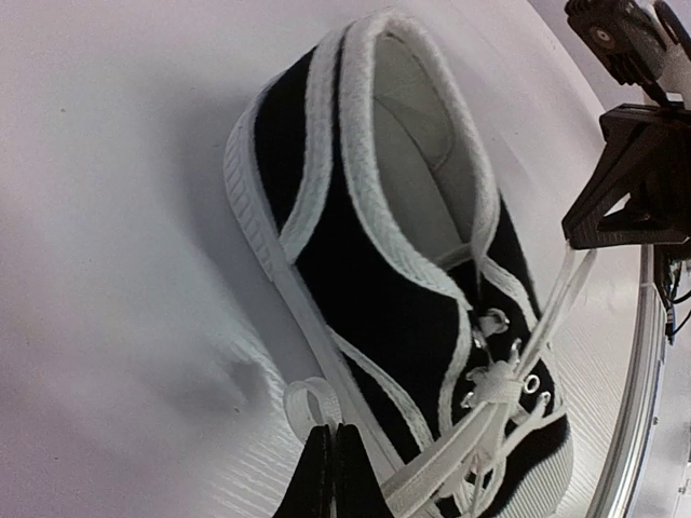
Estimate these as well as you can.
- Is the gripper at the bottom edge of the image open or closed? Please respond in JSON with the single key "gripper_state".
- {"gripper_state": "closed"}
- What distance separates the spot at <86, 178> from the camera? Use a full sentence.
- The spot at <86, 178> has a depth from the camera of 4.6 in.
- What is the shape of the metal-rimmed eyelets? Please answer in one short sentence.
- The eyelets are round, like small rings.
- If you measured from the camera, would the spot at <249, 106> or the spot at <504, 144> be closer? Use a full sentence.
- Of the spot at <249, 106> and the spot at <504, 144>, the one in front from the camera's view is the spot at <249, 106>.
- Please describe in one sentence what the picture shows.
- The picture shows a black and white lace-up shoe on a pale surface, with black robotic grippers holding its white laces.
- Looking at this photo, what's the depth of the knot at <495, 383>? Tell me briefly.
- The knot at <495, 383> is at a depth of 4.6 in.
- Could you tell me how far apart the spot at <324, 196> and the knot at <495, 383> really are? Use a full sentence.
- The straight-line distance between the spot at <324, 196> and the knot at <495, 383> is 3.4 in.
